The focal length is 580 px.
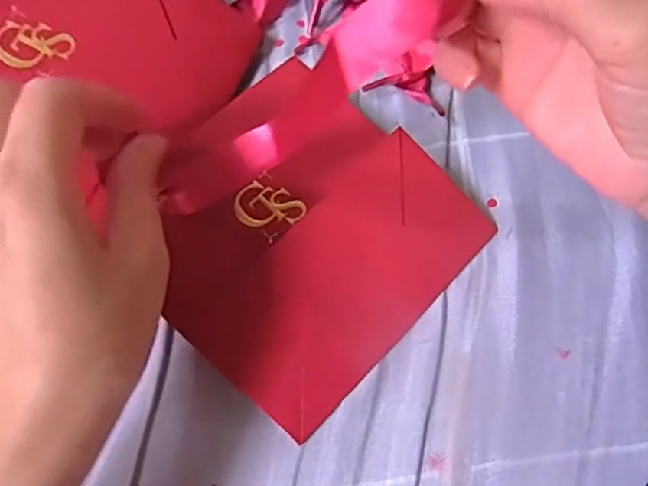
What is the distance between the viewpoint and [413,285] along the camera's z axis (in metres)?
0.27

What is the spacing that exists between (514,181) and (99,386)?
0.21 meters

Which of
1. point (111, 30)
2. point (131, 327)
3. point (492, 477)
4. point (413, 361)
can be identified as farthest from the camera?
point (111, 30)

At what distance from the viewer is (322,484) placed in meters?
0.24

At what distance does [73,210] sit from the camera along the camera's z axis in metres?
0.20

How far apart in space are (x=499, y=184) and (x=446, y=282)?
0.06m

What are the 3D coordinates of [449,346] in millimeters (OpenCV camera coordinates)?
(59, 48, 261)

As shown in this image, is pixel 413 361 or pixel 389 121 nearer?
pixel 413 361

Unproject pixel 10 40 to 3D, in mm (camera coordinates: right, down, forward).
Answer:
(-144, -93, 308)

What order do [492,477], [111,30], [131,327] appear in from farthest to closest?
1. [111,30]
2. [492,477]
3. [131,327]

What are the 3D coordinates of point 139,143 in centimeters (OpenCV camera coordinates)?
(-6.8, -3.7, 23.6)

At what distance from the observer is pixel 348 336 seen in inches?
10.36

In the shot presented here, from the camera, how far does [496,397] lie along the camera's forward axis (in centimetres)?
24.8

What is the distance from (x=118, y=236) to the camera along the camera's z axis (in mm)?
212

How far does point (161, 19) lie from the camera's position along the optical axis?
0.32 m

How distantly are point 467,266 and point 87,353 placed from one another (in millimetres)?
170

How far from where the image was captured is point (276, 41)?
350mm

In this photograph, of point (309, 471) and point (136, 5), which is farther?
point (136, 5)

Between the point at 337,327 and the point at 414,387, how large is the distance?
4.5 cm

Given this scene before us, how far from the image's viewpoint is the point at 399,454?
24.3 cm

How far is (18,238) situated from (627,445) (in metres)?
0.24

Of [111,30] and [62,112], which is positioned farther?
[111,30]

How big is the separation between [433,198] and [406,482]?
0.13 meters
